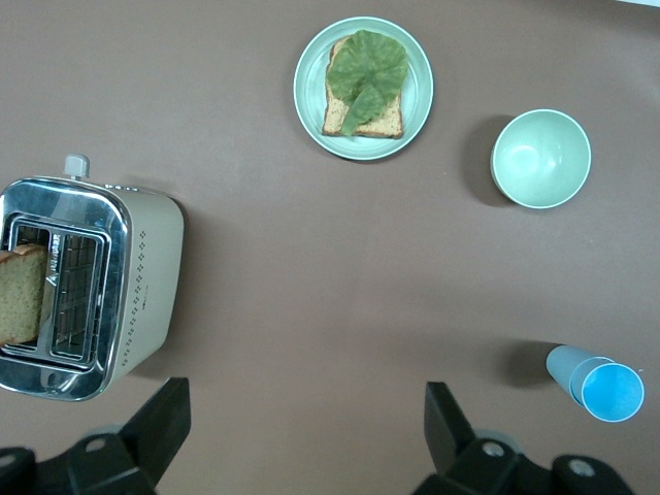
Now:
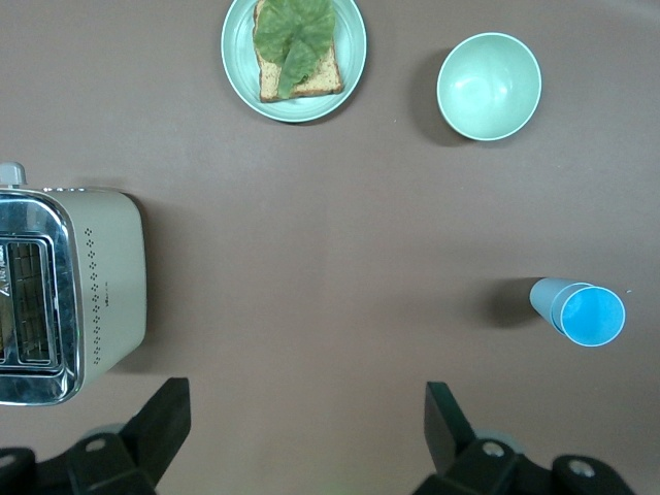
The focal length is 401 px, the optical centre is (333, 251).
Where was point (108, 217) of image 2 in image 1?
[159, 221]
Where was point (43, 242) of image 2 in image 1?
[101, 239]
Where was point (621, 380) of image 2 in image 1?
[622, 456]
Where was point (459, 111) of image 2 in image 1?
[507, 175]
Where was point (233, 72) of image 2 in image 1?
[300, 102]
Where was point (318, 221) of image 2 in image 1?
[355, 256]
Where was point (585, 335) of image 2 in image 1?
[600, 409]
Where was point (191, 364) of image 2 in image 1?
[205, 376]
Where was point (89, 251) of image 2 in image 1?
[140, 253]
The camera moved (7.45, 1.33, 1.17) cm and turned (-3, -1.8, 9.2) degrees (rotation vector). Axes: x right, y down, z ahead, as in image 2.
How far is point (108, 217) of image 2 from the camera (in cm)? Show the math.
Match in image 1: (159, 221)
Lens distortion: small
With the camera's turn undone = (159, 221) rotated by (3, 1.8, -9.2) degrees = (169, 227)
Shift in x = 169 − 108 = 61 px
Pixels from centre = 169 − 333 = -164 px
Depth = (focal length × move right − pixels from centre × move ahead) ÷ shift = (401 × 7.45 − (-164) × 1.17) ÷ 61 = (2987.45 − (-191.88)) ÷ 61 = 3179.33 ÷ 61 = 52.1 cm
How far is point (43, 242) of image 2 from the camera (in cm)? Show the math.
Match in image 1: (101, 239)
Lens distortion: small
With the camera's turn undone = (101, 239) rotated by (3, 1.8, -9.2) degrees = (117, 254)
Shift in x = 117 − 43 = 74 px
Pixels from centre = 117 − 333 = -216 px
Depth = (focal length × move right − pixels from centre × move ahead) ÷ shift = (401 × 7.45 − (-216) × 1.17) ÷ 74 = (2987.45 − (-252.72)) ÷ 74 = 3240.17 ÷ 74 = 43.8 cm
